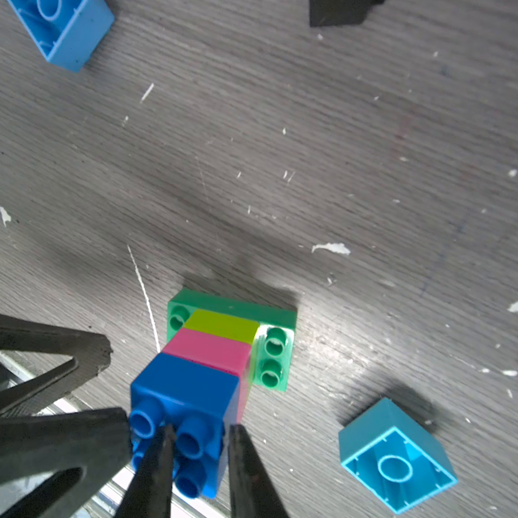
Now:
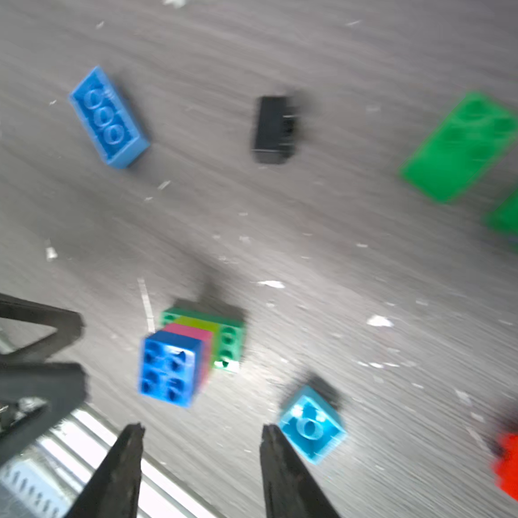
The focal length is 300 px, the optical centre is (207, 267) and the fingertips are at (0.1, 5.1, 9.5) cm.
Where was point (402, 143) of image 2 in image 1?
out of view
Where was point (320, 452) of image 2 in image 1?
[409, 499]
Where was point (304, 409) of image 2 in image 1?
[388, 441]
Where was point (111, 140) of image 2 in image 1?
[49, 14]
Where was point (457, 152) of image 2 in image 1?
out of view
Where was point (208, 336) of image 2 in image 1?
[247, 354]
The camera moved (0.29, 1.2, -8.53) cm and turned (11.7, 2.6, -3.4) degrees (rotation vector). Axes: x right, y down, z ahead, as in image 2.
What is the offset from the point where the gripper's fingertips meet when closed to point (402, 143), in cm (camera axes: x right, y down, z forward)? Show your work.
Same point in image 1: out of view, so can't triangulate
Estimated depth ≈ 19.2 cm
Right of the camera ≈ 12.5 cm
Down from the camera ≈ -7.5 cm
Offset = (right, down, depth) - fingertips = (12.5, -7.5, 19.2) - (0.1, 5.1, 9.5) = (12.4, -12.6, 9.7) cm
If I closed now, would that point be between the fingertips? no
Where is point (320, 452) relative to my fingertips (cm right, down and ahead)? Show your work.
Same point in image 1: (409, 499)
Lens distortion: small
Without the rotation = (409, 499) rotated by (-11.7, -2.6, 3.4) degrees = (412, 621)
Disparity in y = 621 - 452 = 169 px
Pixels from centre = 621 - 267 = 354 px
Depth = (focal length · move down - pixels from centre · move ahead) / disparity = (300 · 1.2 - 354 · (-8.53)) / 169 = (360 - (-3019.62)) / 169 = 3379.62 / 169 = 20.0 cm
Right of the camera ≈ 7.6 cm
Down from the camera ≈ 11.5 cm
Offset = (right, down, depth) - fingertips = (7.6, 11.5, 20.0) - (0.1, 5.1, 9.5) = (7.5, 6.4, 10.5) cm
If I closed now, would that point be between the fingertips? no
